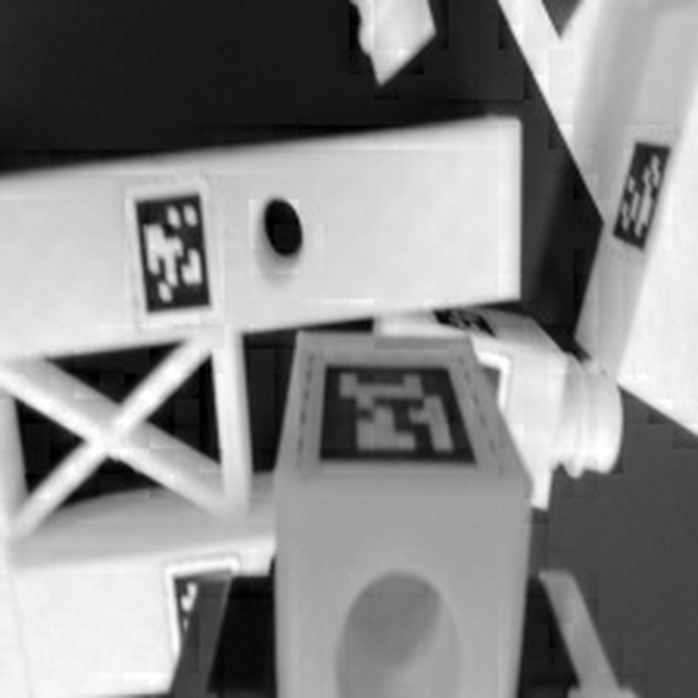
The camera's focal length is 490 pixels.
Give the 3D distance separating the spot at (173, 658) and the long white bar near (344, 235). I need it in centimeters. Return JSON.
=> {"result_cm": 10.3}
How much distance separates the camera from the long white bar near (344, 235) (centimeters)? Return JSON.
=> {"result_cm": 15.6}
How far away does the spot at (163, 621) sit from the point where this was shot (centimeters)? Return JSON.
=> {"result_cm": 17.1}
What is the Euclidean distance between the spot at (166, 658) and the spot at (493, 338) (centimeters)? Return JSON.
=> {"result_cm": 12.9}
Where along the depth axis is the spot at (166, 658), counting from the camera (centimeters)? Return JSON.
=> {"result_cm": 17.3}
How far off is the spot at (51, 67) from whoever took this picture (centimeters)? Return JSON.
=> {"result_cm": 17.2}
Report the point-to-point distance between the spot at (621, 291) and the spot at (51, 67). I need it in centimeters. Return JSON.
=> {"result_cm": 20.4}
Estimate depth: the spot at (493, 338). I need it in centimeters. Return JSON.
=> {"result_cm": 16.4}
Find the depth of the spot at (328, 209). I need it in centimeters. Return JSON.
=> {"result_cm": 15.4}
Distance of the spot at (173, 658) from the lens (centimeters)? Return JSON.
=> {"result_cm": 17.3}
